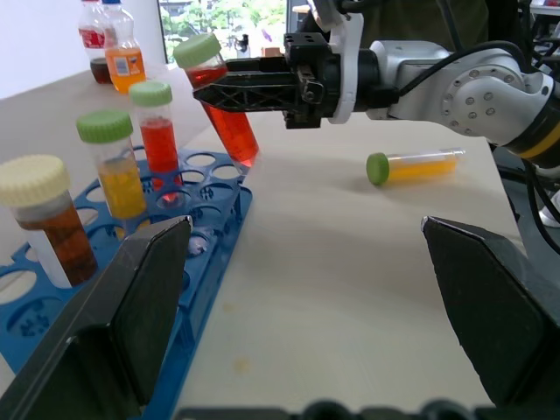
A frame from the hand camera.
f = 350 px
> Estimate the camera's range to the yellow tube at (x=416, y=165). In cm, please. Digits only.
38.7
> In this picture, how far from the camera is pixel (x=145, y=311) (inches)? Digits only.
2.7
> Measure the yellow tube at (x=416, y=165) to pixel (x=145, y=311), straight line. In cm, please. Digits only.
37.2
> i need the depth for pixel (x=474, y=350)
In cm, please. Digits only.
7.7
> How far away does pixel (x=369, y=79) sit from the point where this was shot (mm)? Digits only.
263
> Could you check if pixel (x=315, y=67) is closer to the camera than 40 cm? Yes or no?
Yes
